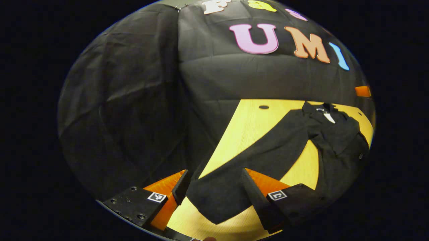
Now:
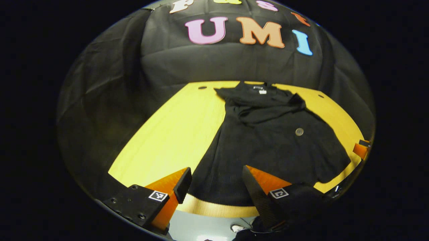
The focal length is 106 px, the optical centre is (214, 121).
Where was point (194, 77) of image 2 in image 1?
[246, 92]
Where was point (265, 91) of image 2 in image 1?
[329, 114]
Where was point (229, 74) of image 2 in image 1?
[286, 91]
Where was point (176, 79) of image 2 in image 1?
[225, 93]
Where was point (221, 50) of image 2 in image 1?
[275, 62]
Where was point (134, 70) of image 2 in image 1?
[173, 78]
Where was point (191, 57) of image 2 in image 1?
[244, 68]
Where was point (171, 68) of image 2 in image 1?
[219, 80]
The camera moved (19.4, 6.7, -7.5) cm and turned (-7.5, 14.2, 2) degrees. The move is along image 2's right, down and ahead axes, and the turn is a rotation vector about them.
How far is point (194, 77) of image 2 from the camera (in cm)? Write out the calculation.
Match in image 1: (246, 92)
Lens distortion: too large to triangulate
Depth by eye ~ 70.6 cm
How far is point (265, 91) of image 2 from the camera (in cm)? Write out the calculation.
Match in image 1: (329, 114)
Lens distortion: too large to triangulate
Depth by eye ~ 42.5 cm
